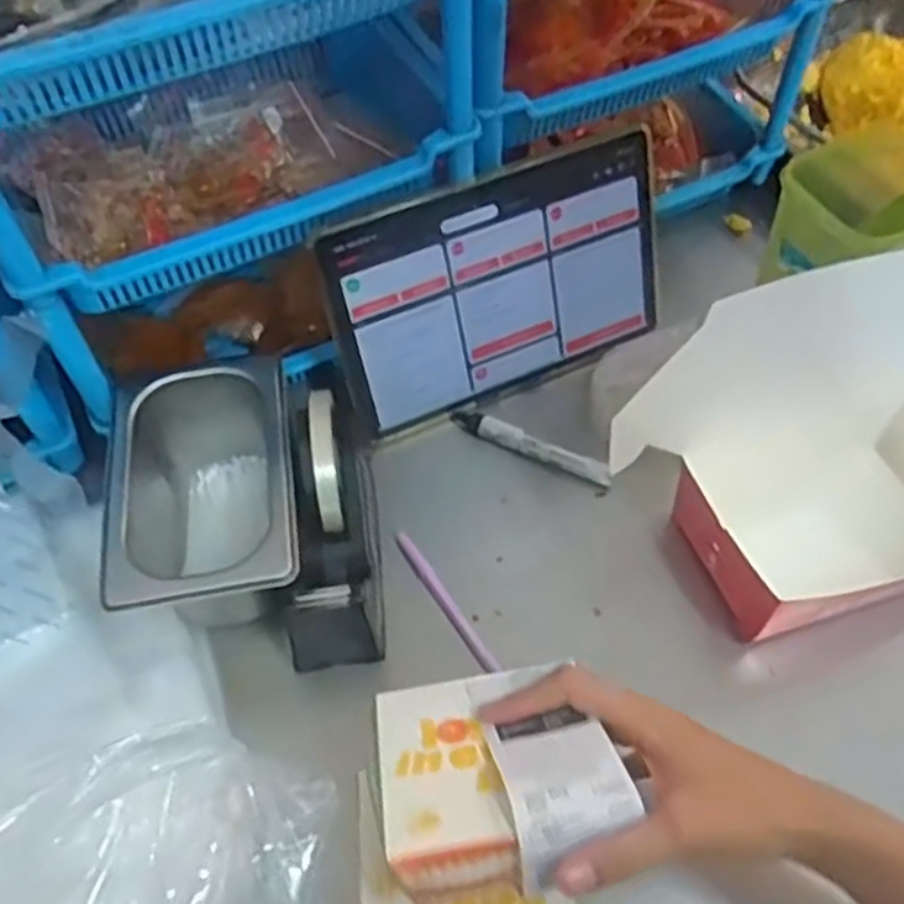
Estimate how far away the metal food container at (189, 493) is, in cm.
57.6
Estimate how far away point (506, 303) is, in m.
0.629
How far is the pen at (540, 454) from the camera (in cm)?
64.3
